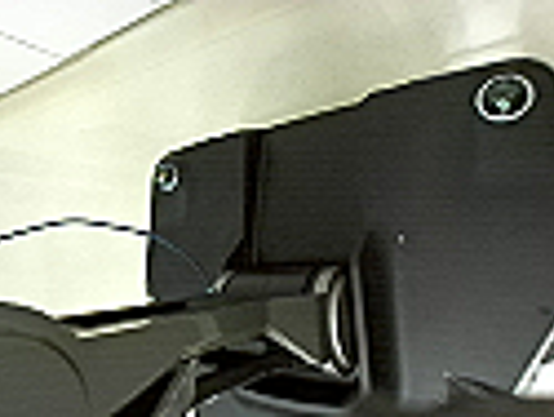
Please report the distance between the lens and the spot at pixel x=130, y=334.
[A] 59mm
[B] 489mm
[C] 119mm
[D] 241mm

[D]

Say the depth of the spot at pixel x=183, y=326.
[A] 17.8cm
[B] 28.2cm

[B]

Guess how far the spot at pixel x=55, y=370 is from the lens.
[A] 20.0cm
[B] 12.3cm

[A]

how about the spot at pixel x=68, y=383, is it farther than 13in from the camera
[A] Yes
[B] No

[B]

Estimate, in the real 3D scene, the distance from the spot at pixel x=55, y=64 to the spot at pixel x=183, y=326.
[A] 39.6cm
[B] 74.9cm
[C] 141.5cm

[C]

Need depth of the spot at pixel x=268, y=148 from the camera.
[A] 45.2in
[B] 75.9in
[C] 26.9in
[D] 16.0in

[C]

